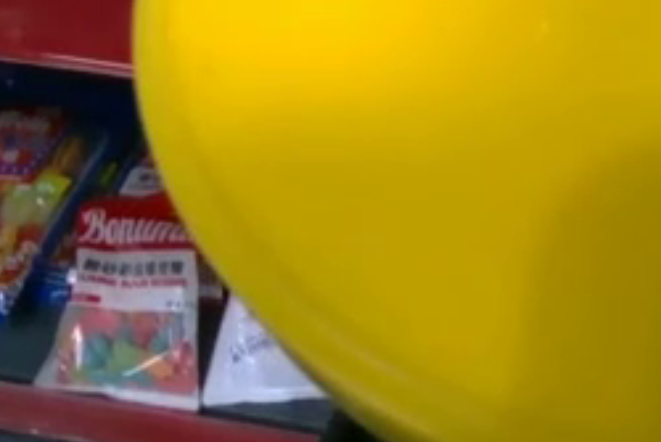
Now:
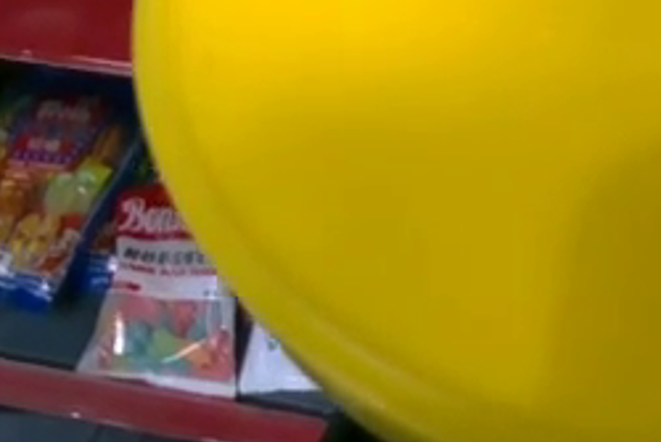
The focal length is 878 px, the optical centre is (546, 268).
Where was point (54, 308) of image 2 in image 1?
[10, 321]
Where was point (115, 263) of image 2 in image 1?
[74, 275]
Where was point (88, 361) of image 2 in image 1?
[46, 375]
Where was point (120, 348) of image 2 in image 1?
[79, 361]
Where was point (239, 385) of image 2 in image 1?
[202, 397]
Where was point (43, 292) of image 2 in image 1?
out of view
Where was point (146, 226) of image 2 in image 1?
[107, 237]
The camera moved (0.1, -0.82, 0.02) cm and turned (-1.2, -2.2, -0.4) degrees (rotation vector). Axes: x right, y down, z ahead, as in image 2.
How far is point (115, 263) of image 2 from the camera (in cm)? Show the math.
Match in image 1: (74, 275)
Lens distortion: small
Corrected for the turn = (74, 275) rotated by (1.2, 2.2, 0.4) degrees = (117, 254)
Disparity in y = 254 - 263 = -9 px, too small to triangulate
Estimated depth ≈ 70.3 cm
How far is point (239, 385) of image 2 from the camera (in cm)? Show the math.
Match in image 1: (202, 397)
Lens distortion: small
Corrected for the turn = (202, 397) rotated by (1.2, 2.2, 0.4) degrees = (240, 374)
Disparity in y = 374 - 385 = -11 px
Pixels from centre = 374 - 268 = 106 px
Depth = (focal length · move down - pixels from centre · move ahead) / disparity = (878 · (-0.82) - 106 · 0.02) / (-11) = (-719.96 - 2.12) / (-11) = -722.08 / (-11) = 65.6 cm
